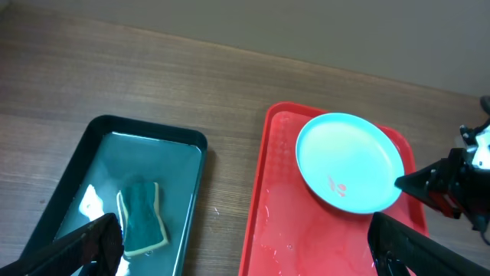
(1) With x right, y down, z forward as the camera axes, give the position of the green-topped sponge relative to the gripper's fingertips in centimeters.
Solution: (-13.0, 9.2, 22.9)
